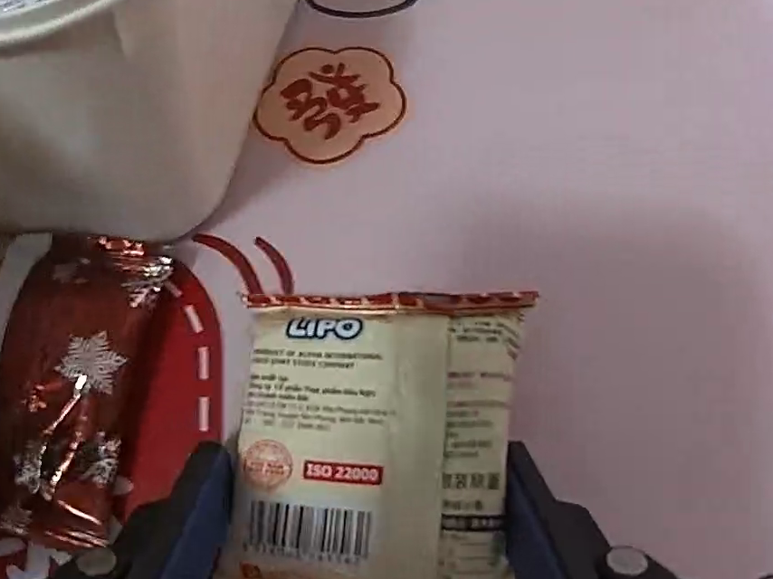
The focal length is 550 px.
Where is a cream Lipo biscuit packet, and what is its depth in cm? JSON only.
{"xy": [372, 456], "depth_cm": 11.1}
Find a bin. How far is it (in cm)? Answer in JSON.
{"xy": [14, 121], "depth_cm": 9.4}
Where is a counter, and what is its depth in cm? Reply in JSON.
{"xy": [675, 230], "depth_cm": 15.5}
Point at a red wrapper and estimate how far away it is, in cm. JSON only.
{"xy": [64, 402], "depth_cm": 12.1}
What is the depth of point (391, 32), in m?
0.19
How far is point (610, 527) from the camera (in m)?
0.12
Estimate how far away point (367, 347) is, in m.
0.12
